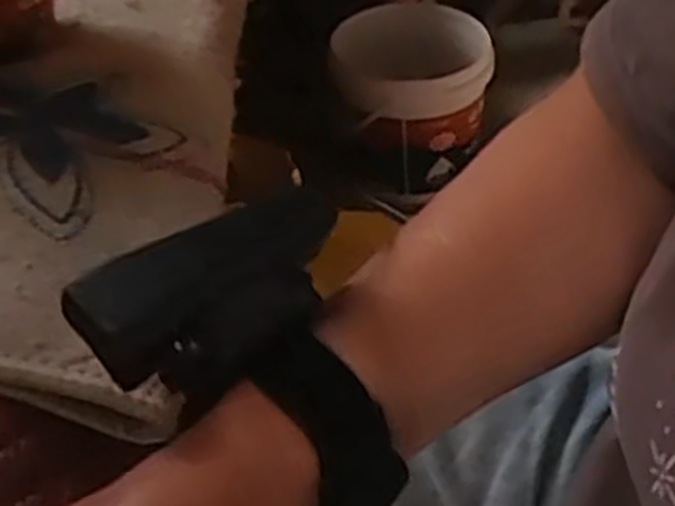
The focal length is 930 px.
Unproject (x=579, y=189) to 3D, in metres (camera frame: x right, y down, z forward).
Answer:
(0.079, -0.020, 0.292)

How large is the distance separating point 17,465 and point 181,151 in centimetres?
19.4

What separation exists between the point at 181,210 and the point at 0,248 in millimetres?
82

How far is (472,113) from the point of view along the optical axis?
1.138 metres

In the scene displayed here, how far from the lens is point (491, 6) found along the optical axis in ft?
4.834

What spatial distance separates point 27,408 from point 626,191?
229 millimetres

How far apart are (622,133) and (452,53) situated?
975mm

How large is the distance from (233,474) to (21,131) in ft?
0.958

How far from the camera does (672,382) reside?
219mm

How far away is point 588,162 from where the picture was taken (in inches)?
11.53

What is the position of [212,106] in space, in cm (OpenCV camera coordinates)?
(-6.6, -8.1, 53.7)

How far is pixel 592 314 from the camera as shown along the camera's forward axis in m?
0.295

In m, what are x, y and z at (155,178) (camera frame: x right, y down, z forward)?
(-0.086, -0.036, 0.474)

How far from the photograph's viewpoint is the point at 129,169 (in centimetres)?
47.4

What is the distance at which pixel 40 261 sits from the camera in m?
0.417

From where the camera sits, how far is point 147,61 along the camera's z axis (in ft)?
1.779

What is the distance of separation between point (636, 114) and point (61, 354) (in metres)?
0.231

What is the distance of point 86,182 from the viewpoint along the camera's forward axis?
1.498 ft
